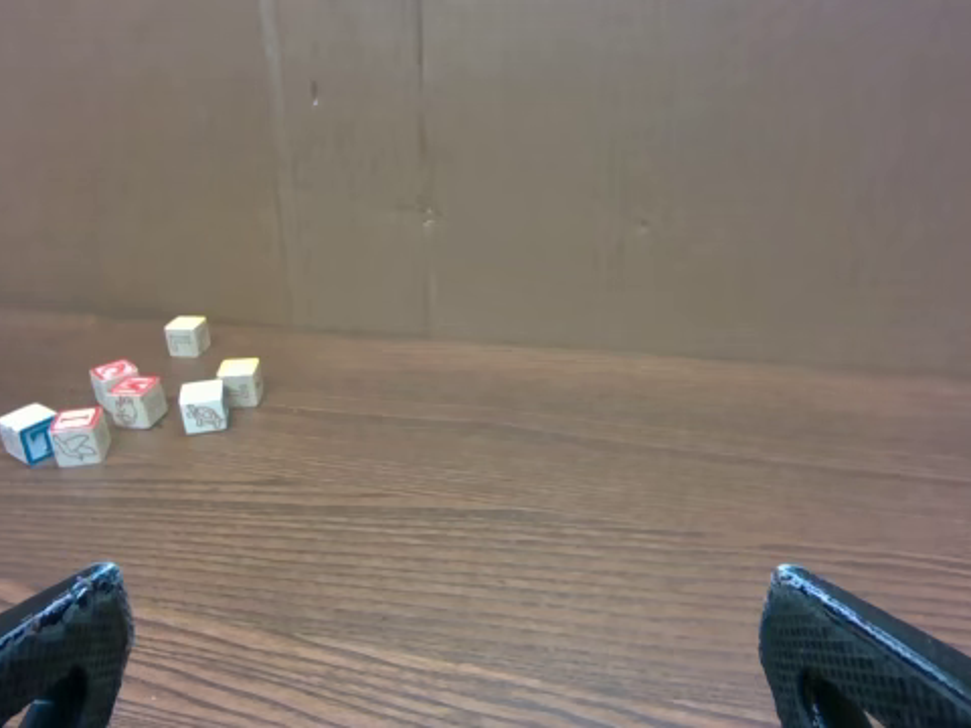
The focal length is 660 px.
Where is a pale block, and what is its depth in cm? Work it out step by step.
Position in the image: (79, 427)
Endpoints: (76, 409), (84, 463)
Span in pixels = √((84 - 76)² + (463 - 409)²) = 55 px
Actual span ≈ 3.9 cm
Distance = focal length · actual span / span in pixels = 660 · 3.9 / 55 = 46.8 cm
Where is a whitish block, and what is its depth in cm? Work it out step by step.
Position in the image: (23, 425)
Endpoints: (21, 410), (42, 458)
Span in pixels = √((42 - 21)² + (458 - 410)²) = 52 px
Actual span ≈ 3.8 cm
Distance = focal length · actual span / span in pixels = 660 · 3.8 / 52 = 48.2 cm
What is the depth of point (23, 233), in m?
0.748
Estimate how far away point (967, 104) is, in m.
0.469
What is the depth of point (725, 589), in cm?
34.3
